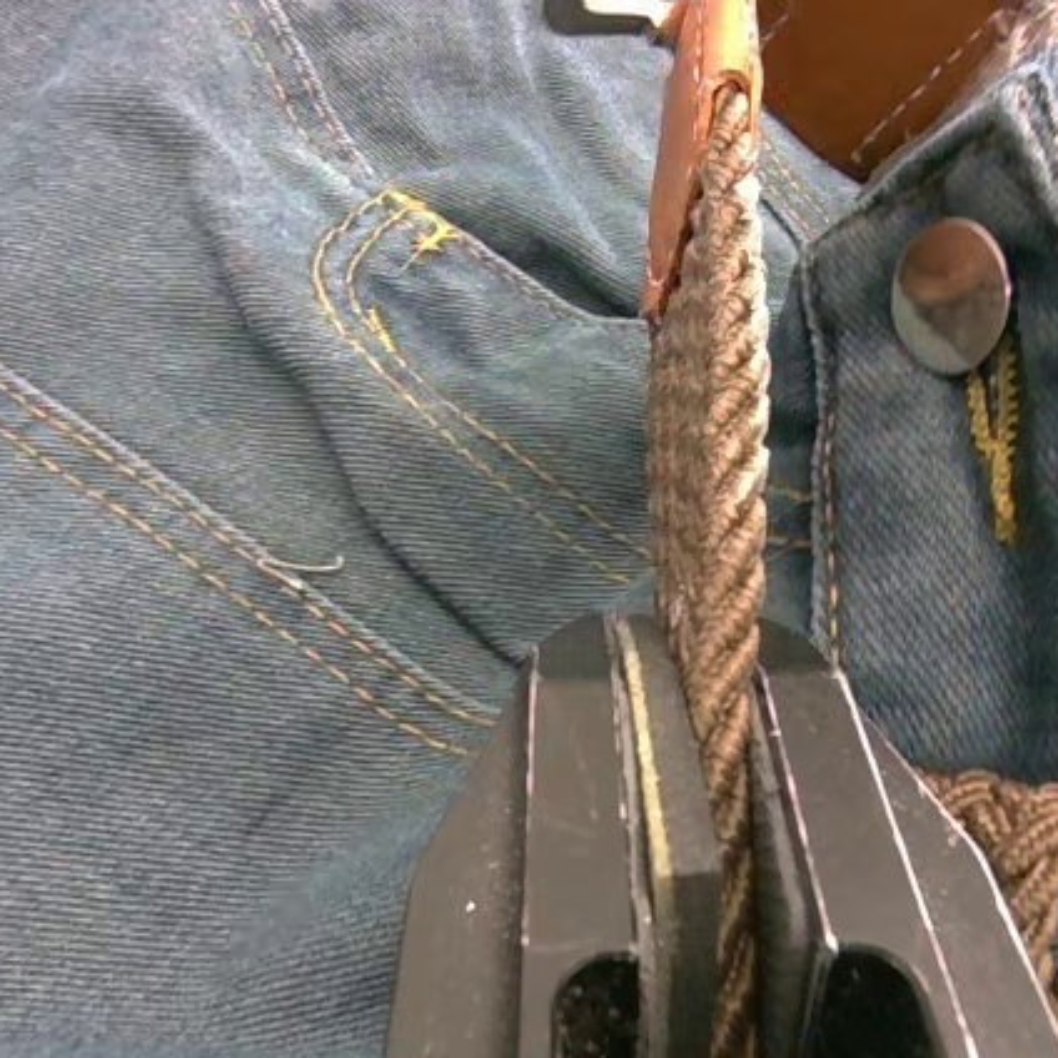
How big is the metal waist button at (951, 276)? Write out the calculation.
Physical size: about 1.6 cm
Endpoints: (951, 218), (951, 375)
Apparent size = 375 - 218 = 157 px
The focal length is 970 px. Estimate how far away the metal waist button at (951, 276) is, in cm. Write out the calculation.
Depth = focal length * physical size / apparent size = 970 * 1.6 / 157 = 9.9 cm
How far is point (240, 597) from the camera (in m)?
0.141
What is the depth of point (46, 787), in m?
0.125
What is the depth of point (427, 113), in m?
0.190
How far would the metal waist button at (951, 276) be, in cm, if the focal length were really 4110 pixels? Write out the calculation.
Depth = focal length * physical size / apparent size = 4110 * 1.6 / 157 = 41.9 cm
